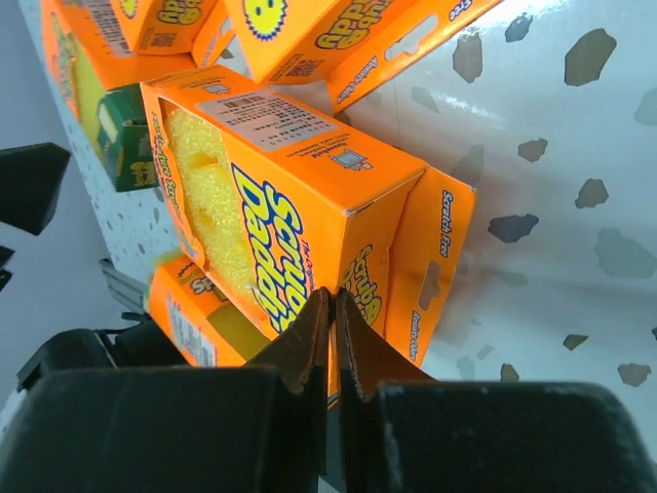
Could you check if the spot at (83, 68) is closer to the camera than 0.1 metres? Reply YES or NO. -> NO.
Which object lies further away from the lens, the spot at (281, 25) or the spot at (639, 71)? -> spot at (281, 25)
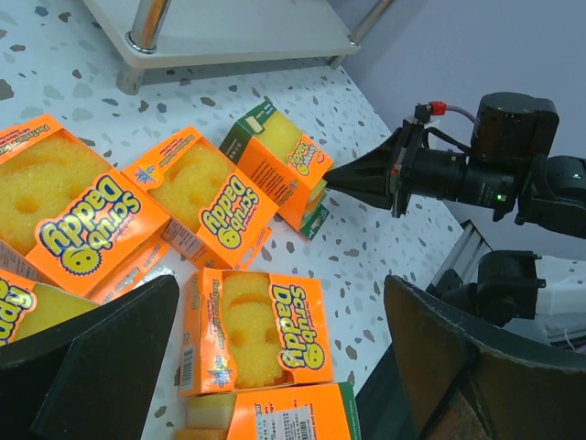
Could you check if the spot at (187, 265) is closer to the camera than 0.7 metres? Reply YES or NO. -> YES.
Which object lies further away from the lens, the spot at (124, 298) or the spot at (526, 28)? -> spot at (526, 28)
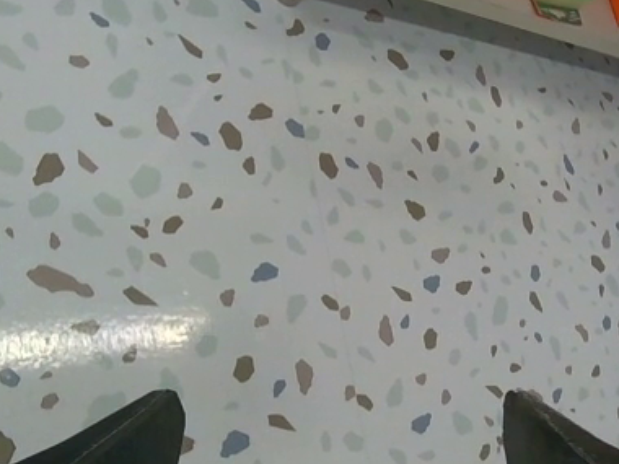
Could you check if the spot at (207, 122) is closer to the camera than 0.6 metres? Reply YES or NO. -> YES.
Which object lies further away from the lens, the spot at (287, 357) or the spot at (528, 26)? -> spot at (528, 26)
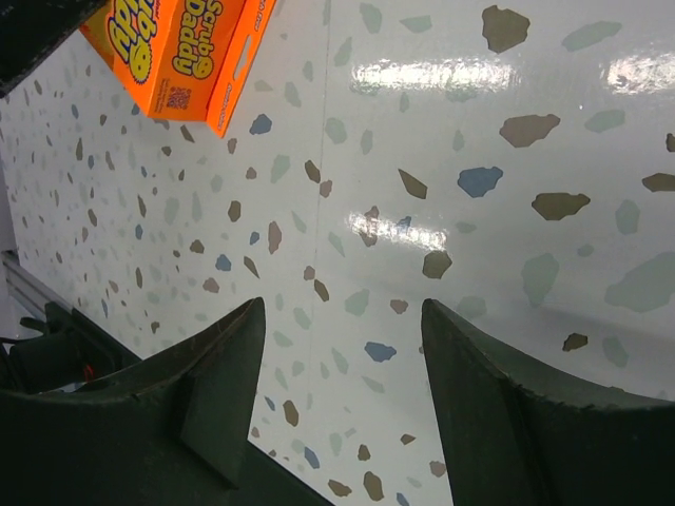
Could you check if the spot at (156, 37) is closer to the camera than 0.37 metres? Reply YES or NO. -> YES.
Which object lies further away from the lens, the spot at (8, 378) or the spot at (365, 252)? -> spot at (8, 378)
